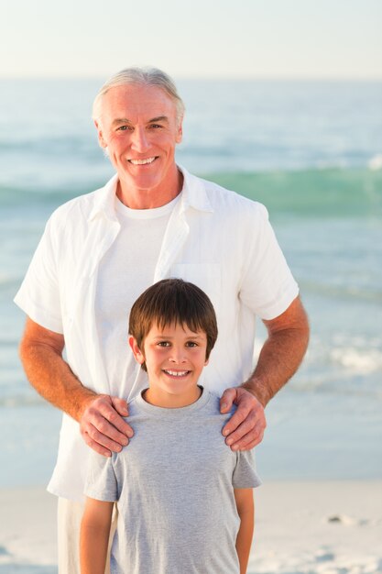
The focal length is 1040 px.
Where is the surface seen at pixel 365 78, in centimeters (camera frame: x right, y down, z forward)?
(869, -1041, 5194)

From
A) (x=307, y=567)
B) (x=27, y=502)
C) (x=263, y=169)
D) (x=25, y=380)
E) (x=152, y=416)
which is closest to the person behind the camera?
(x=152, y=416)

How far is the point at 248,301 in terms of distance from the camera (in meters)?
3.20

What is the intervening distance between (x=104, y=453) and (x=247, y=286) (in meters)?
0.70

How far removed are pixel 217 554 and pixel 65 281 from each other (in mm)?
946

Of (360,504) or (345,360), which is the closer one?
(360,504)

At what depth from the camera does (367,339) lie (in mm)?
9367

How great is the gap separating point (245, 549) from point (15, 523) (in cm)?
282

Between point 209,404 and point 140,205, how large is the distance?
0.68 meters

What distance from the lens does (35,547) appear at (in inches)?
203

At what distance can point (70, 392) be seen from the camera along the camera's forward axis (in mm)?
3127

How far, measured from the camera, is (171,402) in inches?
111

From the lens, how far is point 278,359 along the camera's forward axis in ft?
10.6

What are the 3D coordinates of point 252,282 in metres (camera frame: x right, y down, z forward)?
(0.19, -0.01, 3.15)

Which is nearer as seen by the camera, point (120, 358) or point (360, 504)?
point (120, 358)

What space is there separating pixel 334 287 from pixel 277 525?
268 inches

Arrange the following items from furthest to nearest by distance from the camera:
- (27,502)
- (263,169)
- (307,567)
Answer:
(263,169)
(27,502)
(307,567)

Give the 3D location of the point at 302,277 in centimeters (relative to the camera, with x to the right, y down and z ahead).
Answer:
(136, -12, 1262)

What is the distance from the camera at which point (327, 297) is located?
11.4 metres

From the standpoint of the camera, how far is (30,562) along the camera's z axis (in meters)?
4.96

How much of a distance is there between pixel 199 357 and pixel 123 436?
0.30 metres

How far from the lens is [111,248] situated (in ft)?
10.3
